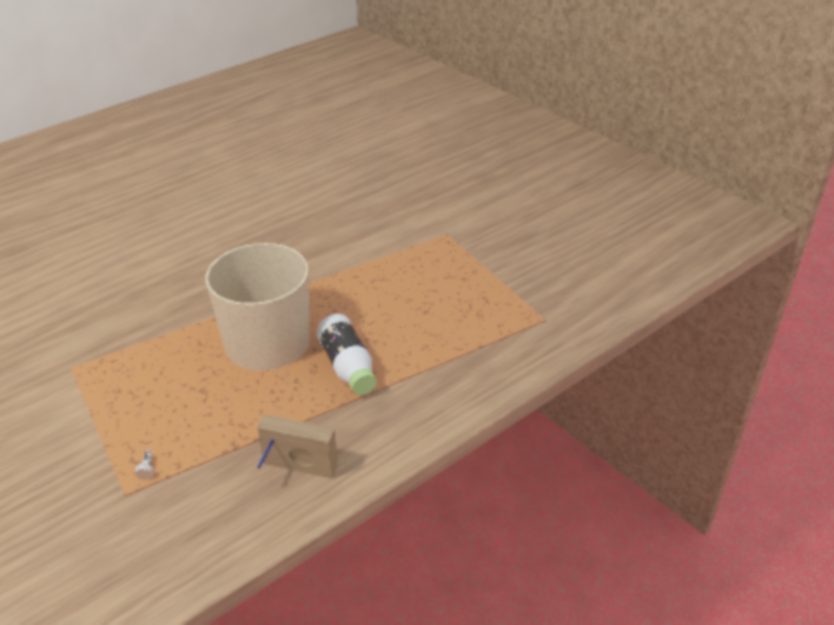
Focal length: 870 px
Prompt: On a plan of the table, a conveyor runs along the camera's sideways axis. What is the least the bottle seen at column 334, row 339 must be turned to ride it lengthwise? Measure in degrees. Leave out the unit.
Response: 67

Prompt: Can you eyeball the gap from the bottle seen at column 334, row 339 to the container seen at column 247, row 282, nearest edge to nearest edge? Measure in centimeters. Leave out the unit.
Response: 1.1

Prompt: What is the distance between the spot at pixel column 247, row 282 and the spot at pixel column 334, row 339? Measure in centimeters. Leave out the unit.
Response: 15.3

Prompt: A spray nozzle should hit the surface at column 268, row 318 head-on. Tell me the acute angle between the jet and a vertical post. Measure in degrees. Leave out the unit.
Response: 87

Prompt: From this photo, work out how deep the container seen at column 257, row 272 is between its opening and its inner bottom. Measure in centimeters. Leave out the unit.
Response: 10.4

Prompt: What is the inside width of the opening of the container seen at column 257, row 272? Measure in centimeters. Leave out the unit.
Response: 11.9

